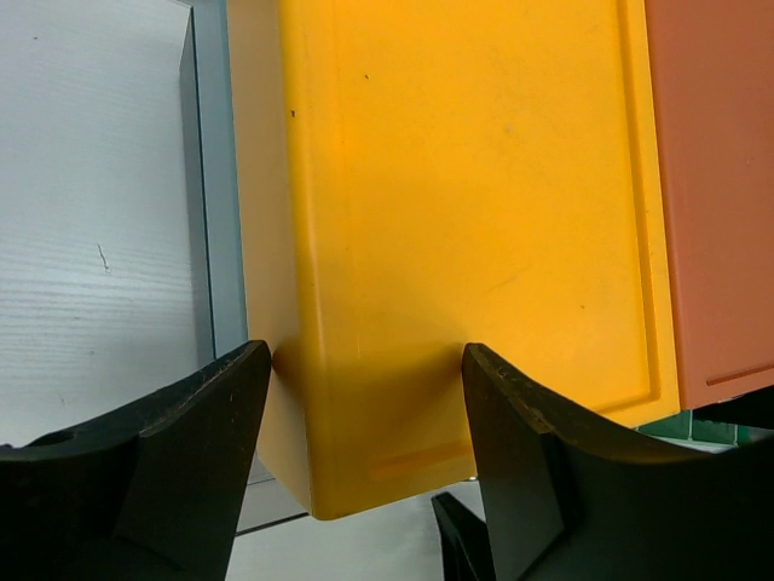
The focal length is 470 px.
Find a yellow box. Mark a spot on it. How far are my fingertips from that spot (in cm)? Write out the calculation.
Where the fingertips would meet: at (364, 352), depth ≈ 14.9 cm
Yellow box: at (450, 188), depth ≈ 14.7 cm
Ahead = object depth − fingertip depth = 14.7 − 14.9 = -0.2 cm
Right of the fingertips ≈ 2.7 cm
Down from the fingertips ≈ -5.1 cm
Straight-line distance = √(ahead² + right² + down²) = √((-0.2)² + 2.7² + (-5.1)²) = 5.8 cm
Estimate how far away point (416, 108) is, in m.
0.143
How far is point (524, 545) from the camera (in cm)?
8.5
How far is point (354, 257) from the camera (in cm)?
13.2
